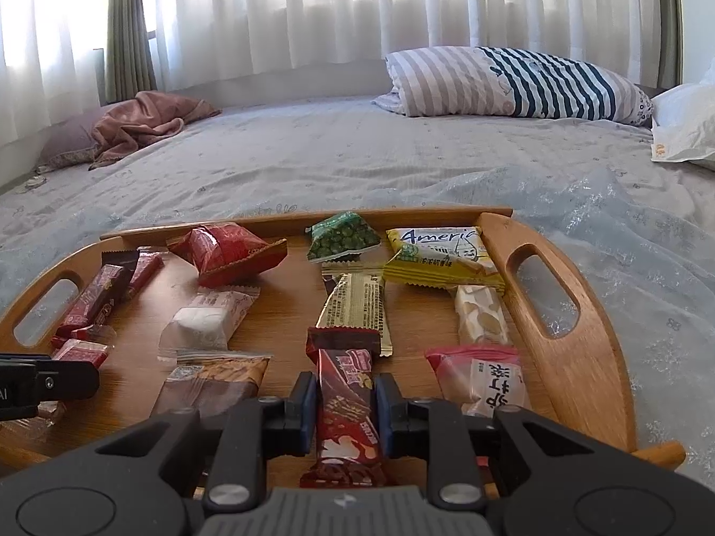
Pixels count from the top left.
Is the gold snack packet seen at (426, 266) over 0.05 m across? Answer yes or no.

No.

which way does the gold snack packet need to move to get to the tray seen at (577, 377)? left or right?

Right.

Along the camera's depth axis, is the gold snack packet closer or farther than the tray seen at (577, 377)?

Farther.

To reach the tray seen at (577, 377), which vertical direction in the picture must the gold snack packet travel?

Down.

